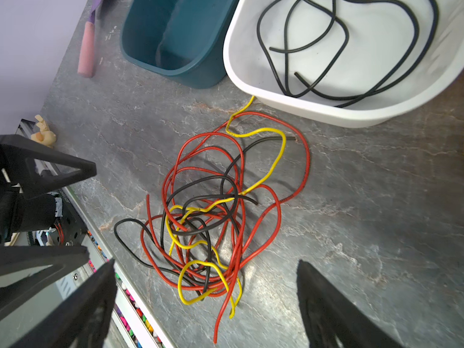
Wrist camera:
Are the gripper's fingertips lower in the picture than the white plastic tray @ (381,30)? Yes
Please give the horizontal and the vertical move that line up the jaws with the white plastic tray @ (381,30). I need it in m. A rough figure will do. Right 0.16 metres, up 0.10 metres
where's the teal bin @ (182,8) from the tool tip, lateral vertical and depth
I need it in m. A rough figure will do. Left 0.03 metres, up 0.13 metres, forward 0.33 metres
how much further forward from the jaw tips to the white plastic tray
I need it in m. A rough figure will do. Roughly 0.16 metres
